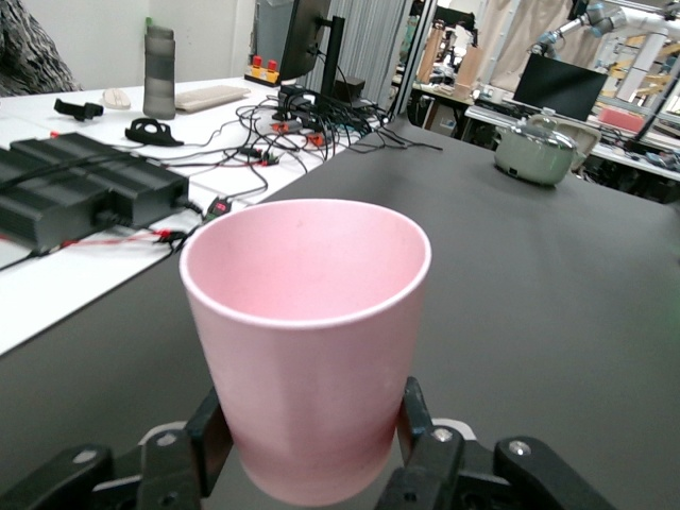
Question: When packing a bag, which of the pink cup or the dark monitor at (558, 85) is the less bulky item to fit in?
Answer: the pink cup

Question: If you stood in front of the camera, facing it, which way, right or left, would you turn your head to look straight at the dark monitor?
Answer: left

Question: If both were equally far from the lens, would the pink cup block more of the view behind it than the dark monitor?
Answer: no

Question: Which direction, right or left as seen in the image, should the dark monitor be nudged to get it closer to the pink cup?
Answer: left

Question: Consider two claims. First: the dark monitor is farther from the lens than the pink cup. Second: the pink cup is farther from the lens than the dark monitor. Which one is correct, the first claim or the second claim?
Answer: the first claim

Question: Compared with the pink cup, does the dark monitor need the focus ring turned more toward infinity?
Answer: yes

